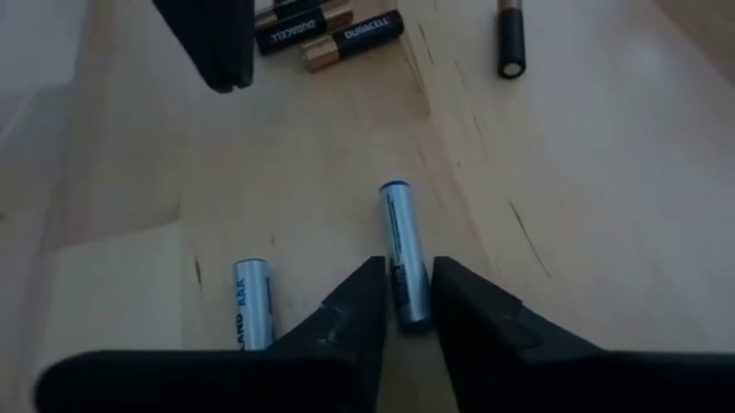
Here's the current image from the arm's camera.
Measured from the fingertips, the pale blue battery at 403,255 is 0.5in away.
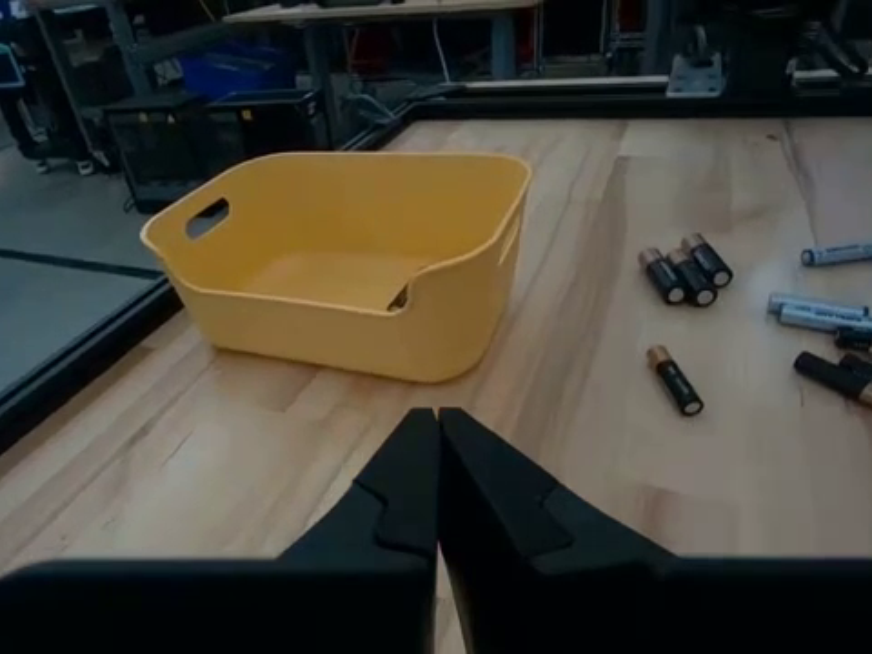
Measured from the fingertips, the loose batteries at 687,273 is 11.6in away.
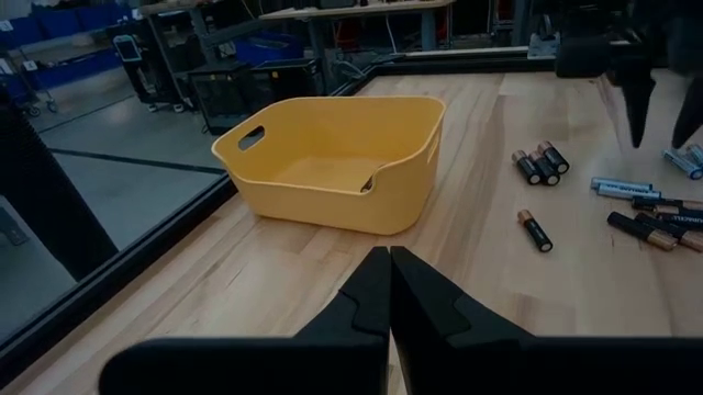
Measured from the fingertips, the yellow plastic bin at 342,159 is 12.7in away.
